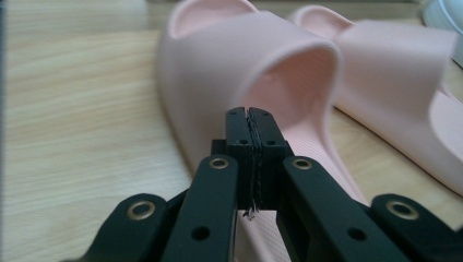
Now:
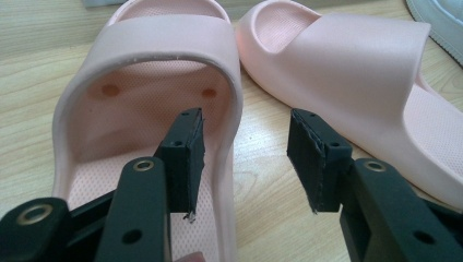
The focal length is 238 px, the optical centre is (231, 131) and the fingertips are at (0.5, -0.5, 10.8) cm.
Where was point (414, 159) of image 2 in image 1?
[436, 152]
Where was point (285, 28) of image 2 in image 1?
[323, 32]
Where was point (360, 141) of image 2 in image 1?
[388, 134]
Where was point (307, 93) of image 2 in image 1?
[347, 87]
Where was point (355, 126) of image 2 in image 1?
[384, 119]
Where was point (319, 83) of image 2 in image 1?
[356, 78]
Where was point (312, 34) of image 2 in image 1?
[353, 35]
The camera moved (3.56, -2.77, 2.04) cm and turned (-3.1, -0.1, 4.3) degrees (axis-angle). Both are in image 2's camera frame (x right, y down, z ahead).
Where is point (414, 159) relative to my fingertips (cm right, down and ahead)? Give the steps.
Match in image 1: (436, 152)
Lens distortion: small
Without the rotation = (436, 152) rotated by (3.1, 0.1, -4.3) degrees = (437, 124)
Disparity in y = 124 - 159 = -35 px
Pixels from centre = 124 - 131 = -7 px
Depth = (focal length * move down - pixels from centre * move ahead) / disparity = (238 * (-2.77) - (-7) * 2.04) / (-35) = (-659.26 - (-14.28)) / (-35) = -644.98 / (-35) = 18.4 cm
Right of the camera: about 14.3 cm
Down from the camera: about 2.3 cm
Offset = (right, down, depth) - fingertips = (14.3, 2.3, 18.4) - (0.5, -0.5, 10.8) = (13.8, 2.8, 7.6) cm
If I closed now, would that point be between the fingertips? no
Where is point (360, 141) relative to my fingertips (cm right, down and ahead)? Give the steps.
Match in image 1: (388, 134)
Lens distortion: small
Without the rotation = (388, 134) rotated by (3.1, 0.1, -4.3) degrees = (388, 109)
Disparity in y = 109 - 141 = -32 px
Pixels from centre = 109 - 131 = -22 px
Depth = (focal length * move down - pixels from centre * move ahead) / disparity = (238 * (-2.77) - (-22) * 2.04) / (-32) = (-659.26 - (-44.88)) / (-32) = -614.38 / (-32) = 19.2 cm
Right of the camera = (x - centre x) * depth / focal length = (360 - 231) * 19.2 / 238 = 10.4 cm
Down from the camera = (y - centre y) * depth / focal length = (141 - 131) * 19.2 / 238 = 0.8 cm
Offset = (right, down, depth) - fingertips = (10.4, 0.8, 19.2) - (0.5, -0.5, 10.8) = (9.9, 1.3, 8.4) cm
If I closed now, would that point be between the fingertips? no
